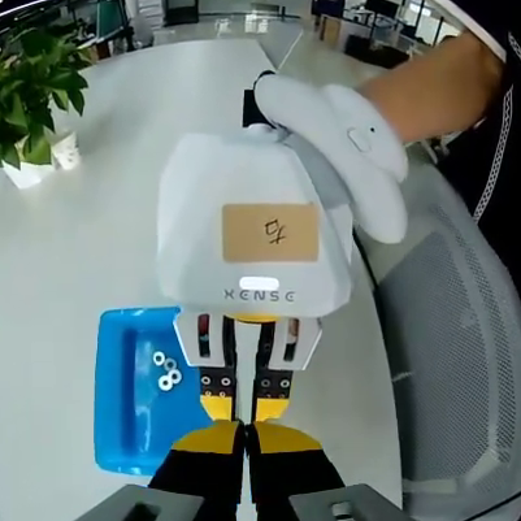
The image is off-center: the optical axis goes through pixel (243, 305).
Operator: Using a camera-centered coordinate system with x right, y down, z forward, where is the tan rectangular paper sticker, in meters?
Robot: [0.004, -0.016, 0.067]
